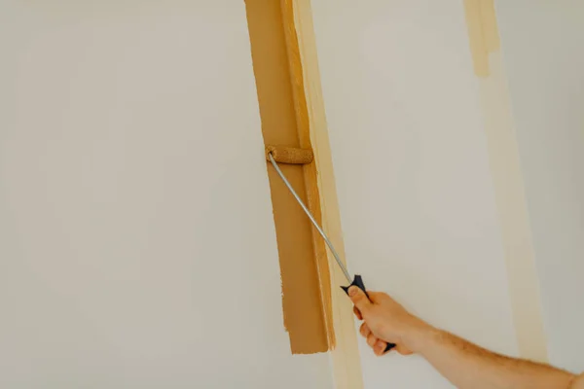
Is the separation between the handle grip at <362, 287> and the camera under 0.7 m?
no
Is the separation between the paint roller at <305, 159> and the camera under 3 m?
yes
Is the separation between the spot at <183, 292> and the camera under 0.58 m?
no
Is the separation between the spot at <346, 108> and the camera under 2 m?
yes
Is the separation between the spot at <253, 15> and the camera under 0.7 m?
no
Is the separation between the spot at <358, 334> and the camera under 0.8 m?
no
